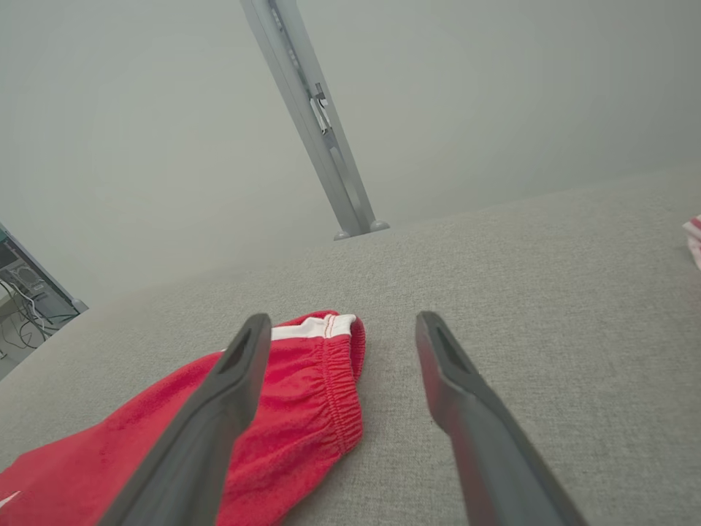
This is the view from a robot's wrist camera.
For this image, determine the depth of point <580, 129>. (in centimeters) Roughly 54.0 centimetres.
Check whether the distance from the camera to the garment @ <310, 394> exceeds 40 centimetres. Nope.
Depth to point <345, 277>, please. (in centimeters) Roughly 33.9 centimetres.
